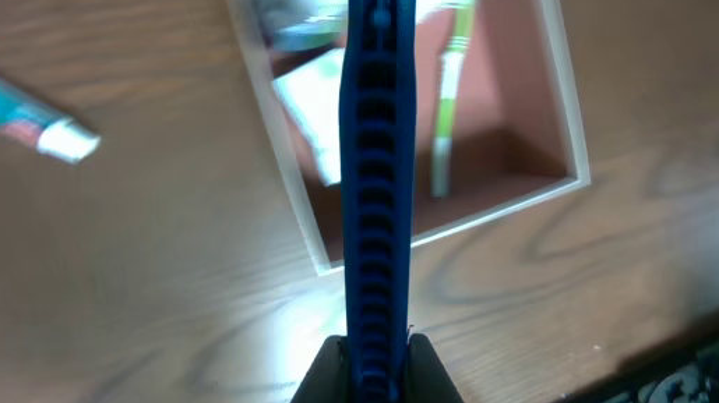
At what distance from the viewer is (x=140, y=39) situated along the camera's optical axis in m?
0.32

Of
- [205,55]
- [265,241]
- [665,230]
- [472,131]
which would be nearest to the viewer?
[205,55]

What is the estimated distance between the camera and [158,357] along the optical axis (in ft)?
1.15

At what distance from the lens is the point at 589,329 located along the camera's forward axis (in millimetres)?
437

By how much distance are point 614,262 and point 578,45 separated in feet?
0.68

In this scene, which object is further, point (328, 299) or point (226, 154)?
point (328, 299)

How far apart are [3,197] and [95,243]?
0.216 ft

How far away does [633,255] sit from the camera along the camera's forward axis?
0.44m

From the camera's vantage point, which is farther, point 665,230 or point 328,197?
point 665,230

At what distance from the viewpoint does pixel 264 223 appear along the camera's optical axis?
356mm

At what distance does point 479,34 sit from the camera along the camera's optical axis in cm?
37.1

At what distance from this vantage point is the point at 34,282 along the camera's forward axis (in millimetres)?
325

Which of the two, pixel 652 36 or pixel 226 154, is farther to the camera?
pixel 652 36

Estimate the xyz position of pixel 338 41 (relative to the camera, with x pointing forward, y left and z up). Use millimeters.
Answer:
(339, 16, 120)

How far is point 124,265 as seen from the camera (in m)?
0.34

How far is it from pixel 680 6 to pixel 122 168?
50.4 cm

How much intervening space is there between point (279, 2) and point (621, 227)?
37.3 centimetres

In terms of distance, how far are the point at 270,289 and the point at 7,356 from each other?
0.624ft

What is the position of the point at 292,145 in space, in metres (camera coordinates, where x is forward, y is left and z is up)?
(0.350, 0.051, 0.043)

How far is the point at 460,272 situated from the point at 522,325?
0.09m

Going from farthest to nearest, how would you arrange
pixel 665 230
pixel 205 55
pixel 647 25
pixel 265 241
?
pixel 665 230 > pixel 647 25 > pixel 265 241 > pixel 205 55

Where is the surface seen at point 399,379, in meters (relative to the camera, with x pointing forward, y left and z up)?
(0.074, -0.007, -0.029)

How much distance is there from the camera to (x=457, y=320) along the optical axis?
0.40 m
